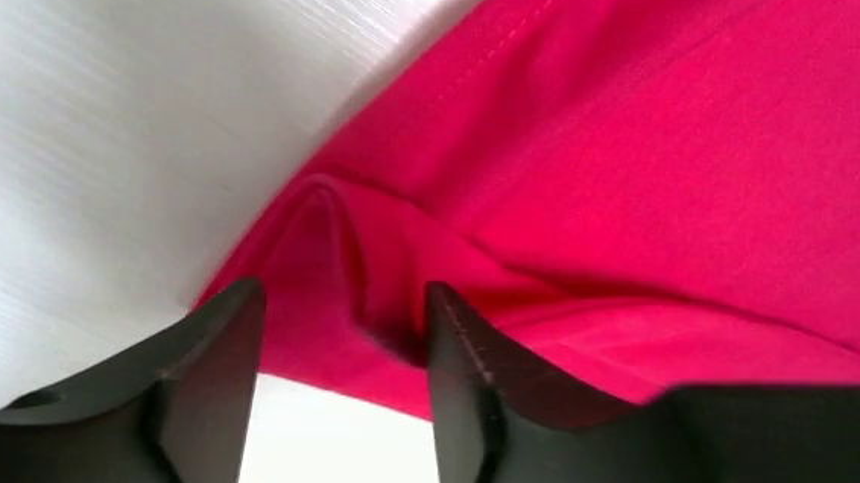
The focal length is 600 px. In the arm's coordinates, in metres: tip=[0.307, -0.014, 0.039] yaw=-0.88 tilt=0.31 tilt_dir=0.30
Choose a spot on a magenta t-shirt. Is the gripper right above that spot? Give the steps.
Magenta t-shirt: pixel (617, 114)
Spot straight below the gripper: (339, 282)
Gap right in the picture ≈ 0.077 m
Gap up in the picture ≈ 0.034 m
Picture right, in the arm's axes = (cos(yaw), sin(yaw)) = (cos(-0.88), sin(-0.88)) = (0.637, -0.771)
Picture up, in the arm's axes = (-sin(yaw), cos(yaw)) = (0.771, 0.637)
Move = gap right * picture right + gap up * picture up = 0.077 * (0.637, -0.771) + 0.034 * (0.771, 0.637) = (0.075, -0.038) m
Target = tip + move = (0.307, -0.014) + (0.075, -0.038) = (0.382, -0.052) m
Distance to move = sqrt(0.075^2 + (-0.038)^2) = 0.084 m
Lined up (within 0.02 m)? 0.084 >= 0.02, so no
